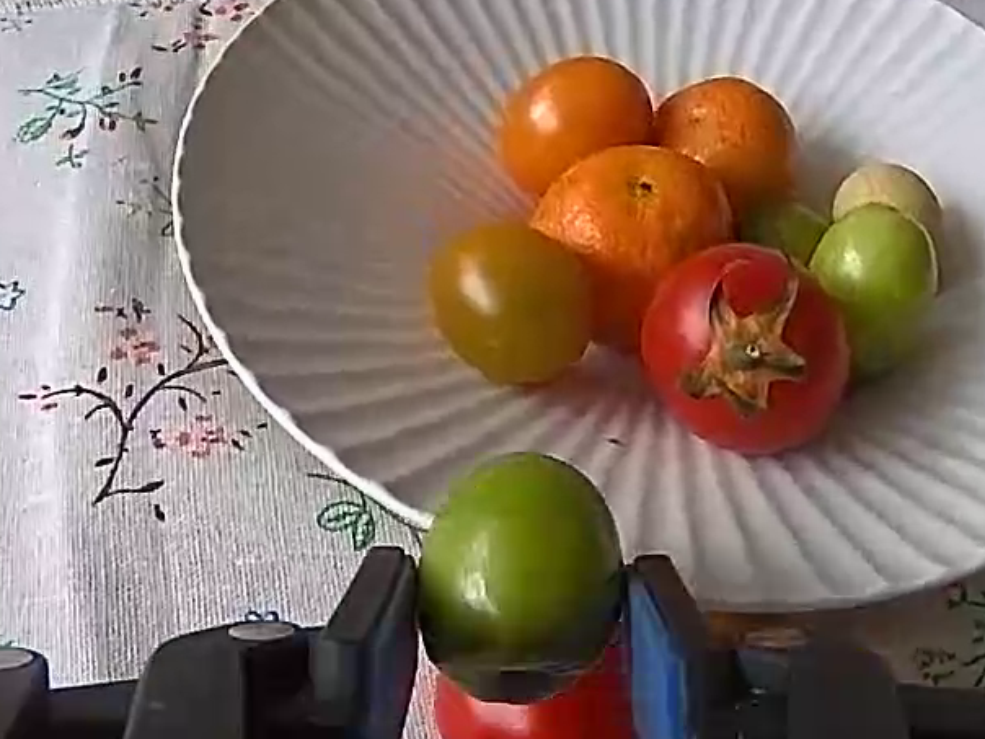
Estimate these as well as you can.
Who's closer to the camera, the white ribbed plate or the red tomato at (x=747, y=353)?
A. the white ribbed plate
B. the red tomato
B.
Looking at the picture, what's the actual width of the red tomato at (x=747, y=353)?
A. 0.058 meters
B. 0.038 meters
B.
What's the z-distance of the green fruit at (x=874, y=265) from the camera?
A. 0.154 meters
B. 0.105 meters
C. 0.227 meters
C.
